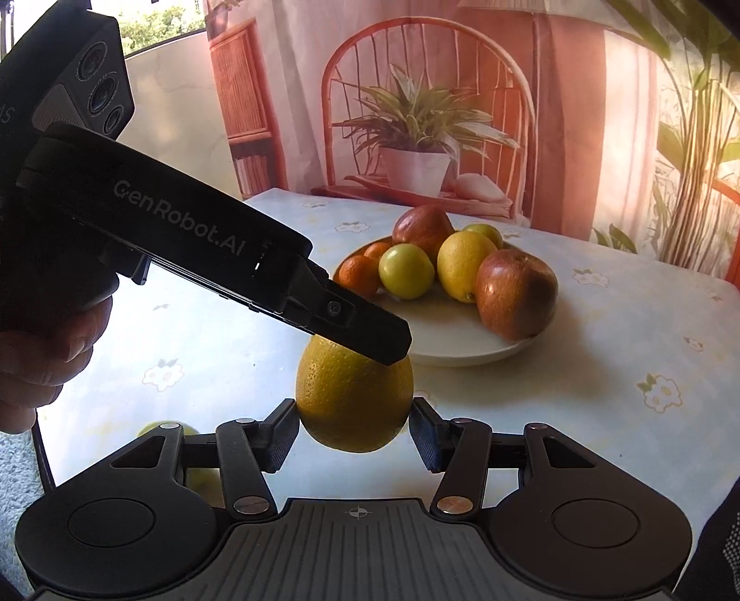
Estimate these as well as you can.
Q: Which object, the yellow lemon located at (353, 401) or the green fruit located at (407, 270), has more distance to the camera?
A: green fruit
Q: Is the breadth of the yellow lemon located at (353, 401) smaller than 0.066 metres? Return a boolean.
A: true
Q: Quick check: width of the green fruit located at (407, 270) (metres)? Roughly is fine. Just the number.
A: 0.04
